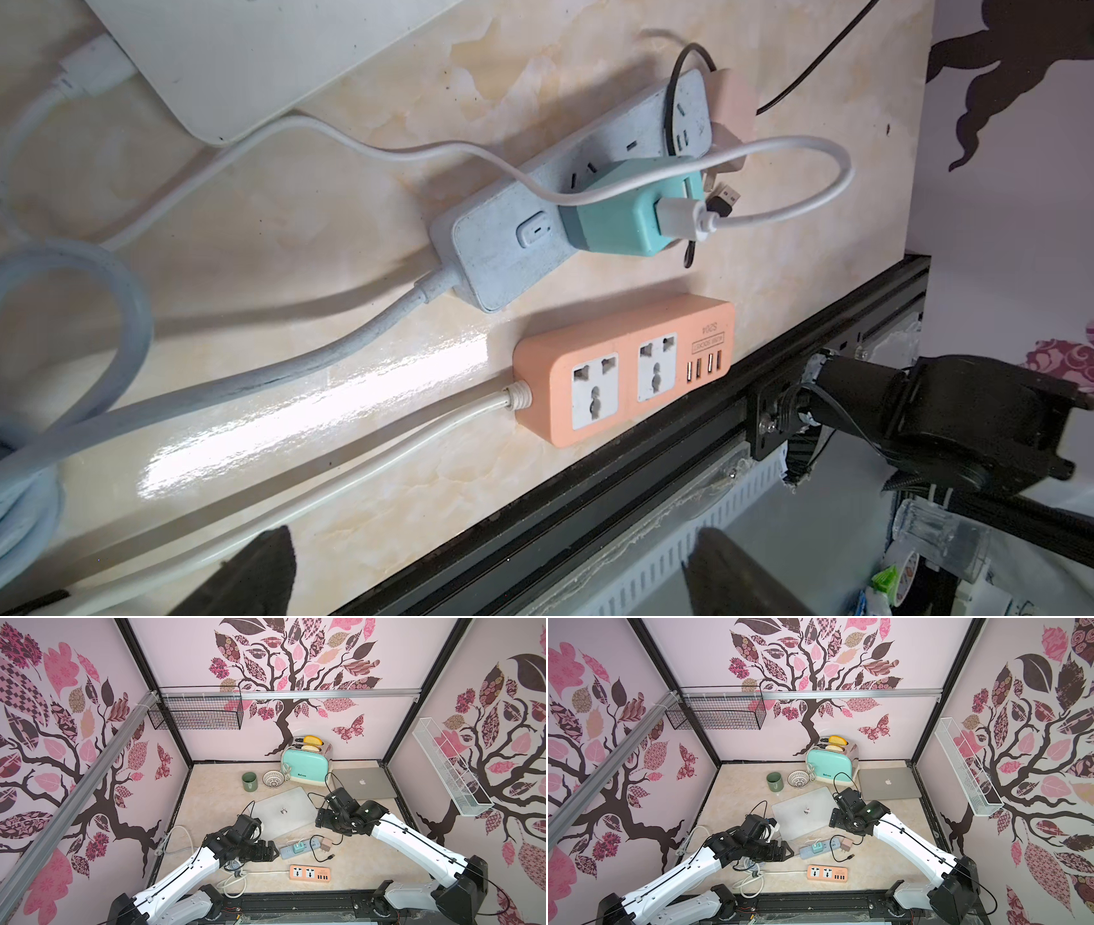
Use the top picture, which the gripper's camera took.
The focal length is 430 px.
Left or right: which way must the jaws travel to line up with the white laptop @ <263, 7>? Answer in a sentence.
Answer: With the gripper as reference, the white laptop @ <263, 7> sits to the left.
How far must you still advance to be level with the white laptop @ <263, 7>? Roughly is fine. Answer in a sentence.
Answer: The forward offset of the white laptop @ <263, 7> from the gripper's fingertips along the gripper's axis is 4 inches.
